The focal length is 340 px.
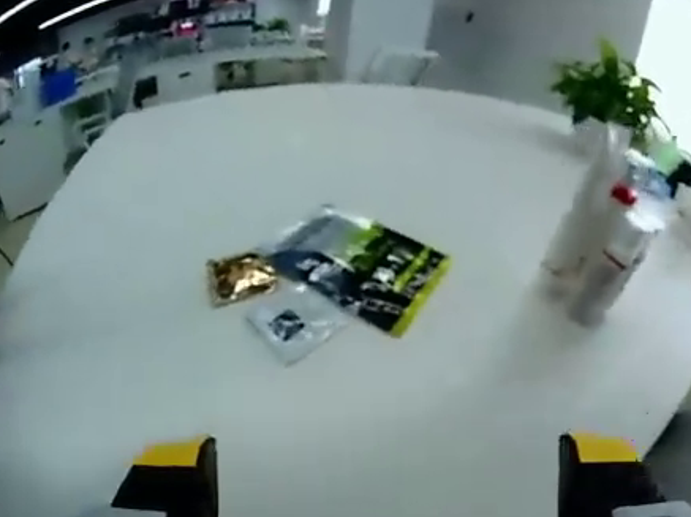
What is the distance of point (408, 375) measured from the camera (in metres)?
0.227

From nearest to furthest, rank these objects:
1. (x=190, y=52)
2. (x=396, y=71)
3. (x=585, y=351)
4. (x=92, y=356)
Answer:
(x=92, y=356) < (x=585, y=351) < (x=396, y=71) < (x=190, y=52)

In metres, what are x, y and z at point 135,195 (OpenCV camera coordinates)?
(-0.305, -0.099, 0.411)

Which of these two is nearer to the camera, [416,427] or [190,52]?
[416,427]

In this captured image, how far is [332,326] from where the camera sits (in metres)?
0.258

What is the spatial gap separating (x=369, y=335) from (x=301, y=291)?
0.072 m

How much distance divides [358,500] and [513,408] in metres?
0.130

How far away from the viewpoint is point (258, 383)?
0.708 feet

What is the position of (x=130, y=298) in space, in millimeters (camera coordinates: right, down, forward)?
(-204, 30, 267)

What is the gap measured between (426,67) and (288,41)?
3777mm

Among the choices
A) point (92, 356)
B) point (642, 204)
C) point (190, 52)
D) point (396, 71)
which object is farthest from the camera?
point (190, 52)

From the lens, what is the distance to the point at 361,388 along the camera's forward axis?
218 mm

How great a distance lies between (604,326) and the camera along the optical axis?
0.270 metres

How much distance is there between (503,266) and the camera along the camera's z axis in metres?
0.330

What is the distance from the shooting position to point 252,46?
2.634 metres

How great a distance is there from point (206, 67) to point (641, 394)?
2.450m

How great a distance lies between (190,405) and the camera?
19.7 centimetres

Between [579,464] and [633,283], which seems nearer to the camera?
[579,464]

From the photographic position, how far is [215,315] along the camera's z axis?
0.853 ft

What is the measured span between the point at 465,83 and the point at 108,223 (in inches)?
126.55

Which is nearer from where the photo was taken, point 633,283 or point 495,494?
point 495,494

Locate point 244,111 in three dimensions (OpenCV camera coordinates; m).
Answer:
(-0.243, -0.351, 0.716)

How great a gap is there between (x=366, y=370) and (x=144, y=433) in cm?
16.8
